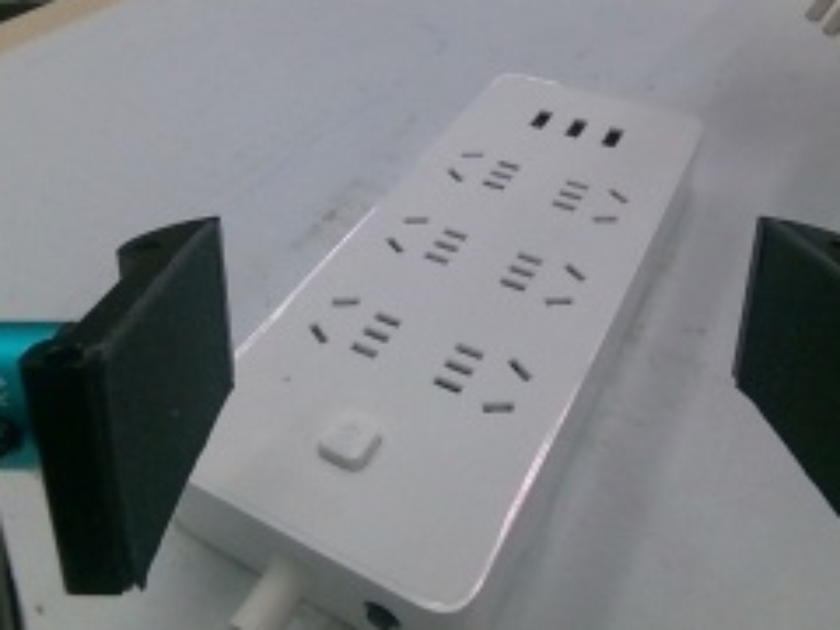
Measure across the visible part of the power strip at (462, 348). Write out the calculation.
True size ≈ 8.6 cm
Edges: (311, 279), (584, 404)
Size in the image = √((584 − 311)² + (404 − 279)²) = 300 px
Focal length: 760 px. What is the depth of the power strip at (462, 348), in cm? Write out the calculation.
Distance from the camera = focal length × true size ÷ size in the image = 760 × 8.6 ÷ 300 = 21.8 cm
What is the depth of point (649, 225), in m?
0.243
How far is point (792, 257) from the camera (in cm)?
9.6
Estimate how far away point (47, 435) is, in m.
0.072
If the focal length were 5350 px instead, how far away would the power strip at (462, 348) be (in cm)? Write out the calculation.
Distance from the camera = focal length × true size ÷ size in the image = 5350 × 8.6 ÷ 300 = 153.4 cm
